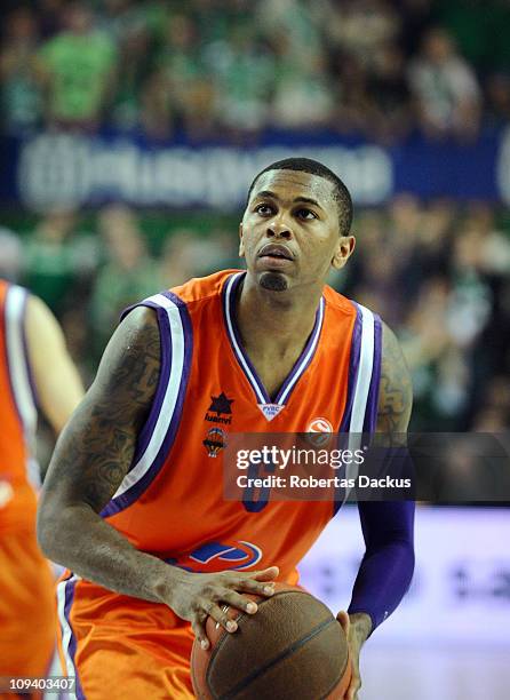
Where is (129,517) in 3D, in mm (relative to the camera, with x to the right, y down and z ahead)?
(-314, 420, 5641)

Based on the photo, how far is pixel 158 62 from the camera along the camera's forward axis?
1884 centimetres

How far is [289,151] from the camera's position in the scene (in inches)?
693

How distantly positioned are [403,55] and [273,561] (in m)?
13.7

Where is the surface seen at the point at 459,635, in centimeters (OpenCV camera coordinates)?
(95, 132, 1045)

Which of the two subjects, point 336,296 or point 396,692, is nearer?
point 336,296

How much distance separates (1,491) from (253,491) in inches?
71.6

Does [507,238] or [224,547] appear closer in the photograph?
[224,547]

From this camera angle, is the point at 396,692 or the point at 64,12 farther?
the point at 64,12

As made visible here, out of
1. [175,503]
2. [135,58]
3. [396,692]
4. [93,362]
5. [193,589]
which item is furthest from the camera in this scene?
[135,58]

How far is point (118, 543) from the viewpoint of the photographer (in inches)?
199

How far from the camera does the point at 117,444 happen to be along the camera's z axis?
521 cm

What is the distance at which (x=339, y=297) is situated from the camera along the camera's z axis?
6.19 meters

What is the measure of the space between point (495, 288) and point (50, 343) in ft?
28.3

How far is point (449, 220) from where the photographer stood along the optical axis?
16.5 metres

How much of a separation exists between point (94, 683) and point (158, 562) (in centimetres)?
52

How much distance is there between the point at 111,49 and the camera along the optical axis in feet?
61.5

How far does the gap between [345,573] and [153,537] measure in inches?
175

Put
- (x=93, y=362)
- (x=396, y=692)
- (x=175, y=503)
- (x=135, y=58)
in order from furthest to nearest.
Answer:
(x=135, y=58) → (x=93, y=362) → (x=396, y=692) → (x=175, y=503)

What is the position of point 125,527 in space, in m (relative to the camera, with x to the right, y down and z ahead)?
(-0.33, 0.45, 5.65)

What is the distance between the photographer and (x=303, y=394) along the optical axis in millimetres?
5691

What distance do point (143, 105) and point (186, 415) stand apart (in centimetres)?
1307

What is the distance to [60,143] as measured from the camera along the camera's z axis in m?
17.8
